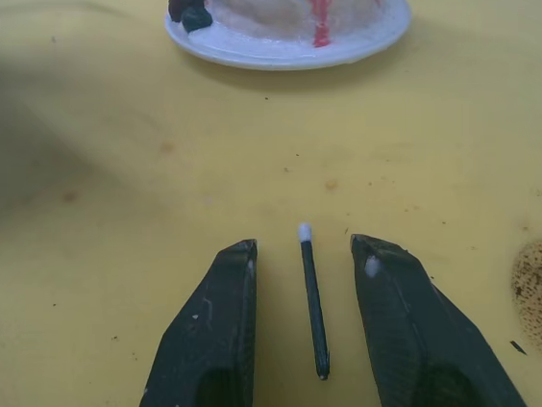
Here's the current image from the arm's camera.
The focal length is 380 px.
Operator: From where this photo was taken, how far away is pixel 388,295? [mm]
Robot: 71
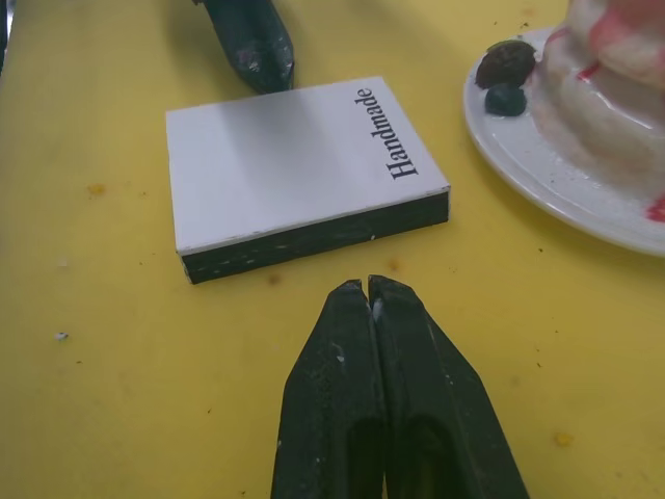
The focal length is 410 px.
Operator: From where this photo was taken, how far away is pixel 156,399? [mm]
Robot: 103
